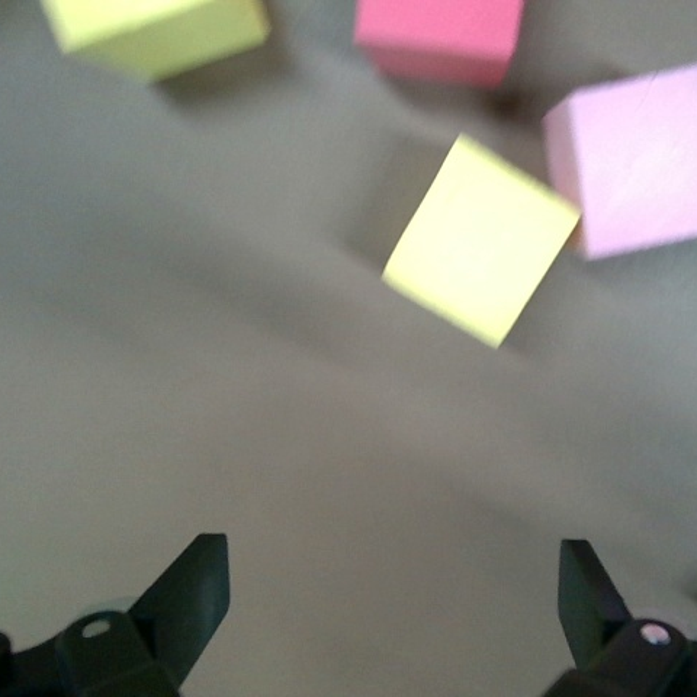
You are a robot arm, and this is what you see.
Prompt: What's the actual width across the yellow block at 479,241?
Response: 58 millimetres

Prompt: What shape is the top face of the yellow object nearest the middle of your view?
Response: Its top face is roughly square.

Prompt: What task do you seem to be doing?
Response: I seem to be getting ready to pick up or sort some coloured blocks.

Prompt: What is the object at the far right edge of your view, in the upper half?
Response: A light pink block.

